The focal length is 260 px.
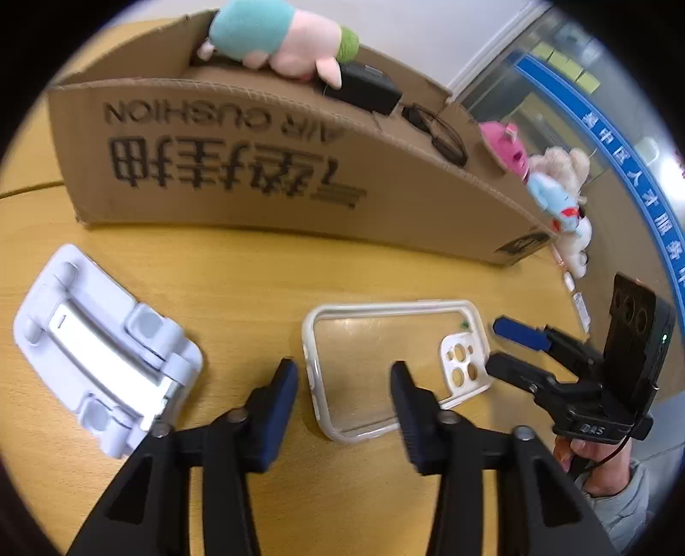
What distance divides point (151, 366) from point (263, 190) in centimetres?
9.1

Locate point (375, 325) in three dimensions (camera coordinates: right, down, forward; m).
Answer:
(0.019, 0.018, 0.159)

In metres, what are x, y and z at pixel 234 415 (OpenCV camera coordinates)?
(-0.035, 0.039, 0.074)

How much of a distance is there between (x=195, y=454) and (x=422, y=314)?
0.534ft

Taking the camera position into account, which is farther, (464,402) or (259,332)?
(464,402)

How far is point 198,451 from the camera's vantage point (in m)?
0.063

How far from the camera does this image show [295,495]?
0.323 ft

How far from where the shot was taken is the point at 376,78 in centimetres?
25.9

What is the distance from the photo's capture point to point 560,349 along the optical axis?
17.5 cm

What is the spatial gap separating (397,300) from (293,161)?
113mm

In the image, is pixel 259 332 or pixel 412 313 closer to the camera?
pixel 259 332

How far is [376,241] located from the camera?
19.0cm

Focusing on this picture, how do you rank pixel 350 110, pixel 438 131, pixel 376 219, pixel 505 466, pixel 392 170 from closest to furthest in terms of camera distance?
pixel 505 466
pixel 392 170
pixel 376 219
pixel 350 110
pixel 438 131

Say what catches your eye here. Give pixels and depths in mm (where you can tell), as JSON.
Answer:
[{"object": "cardboard box", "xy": [256, 170], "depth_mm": 99}, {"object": "white folding stand", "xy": [102, 364]}, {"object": "black box", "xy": [367, 87], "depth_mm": 258}, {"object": "table", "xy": [256, 273], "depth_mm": 137}, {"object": "plush toy", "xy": [278, 38]}, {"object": "clear phone case", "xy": [385, 364]}]

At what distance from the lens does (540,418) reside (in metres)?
0.219

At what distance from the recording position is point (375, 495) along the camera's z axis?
0.115 metres

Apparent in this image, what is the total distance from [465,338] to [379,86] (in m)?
0.314

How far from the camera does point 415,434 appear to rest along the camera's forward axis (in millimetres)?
73
